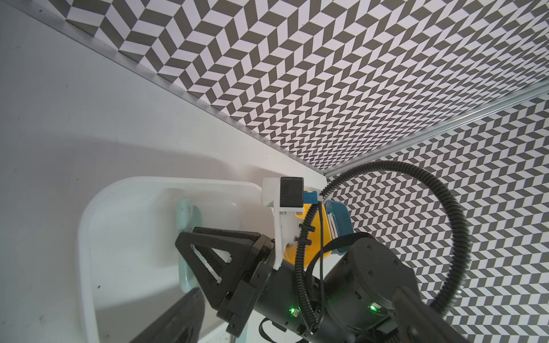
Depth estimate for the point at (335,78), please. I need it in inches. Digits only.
16.6
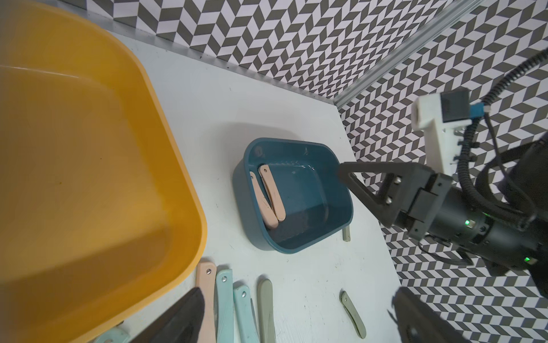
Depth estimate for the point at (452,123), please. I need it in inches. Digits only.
7.9
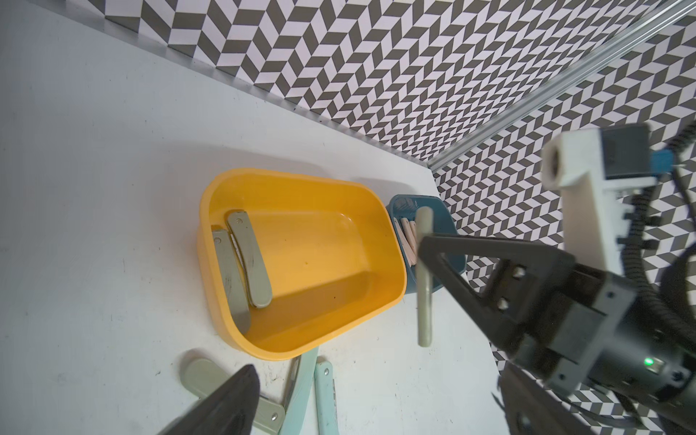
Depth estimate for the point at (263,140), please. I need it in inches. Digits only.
13.5
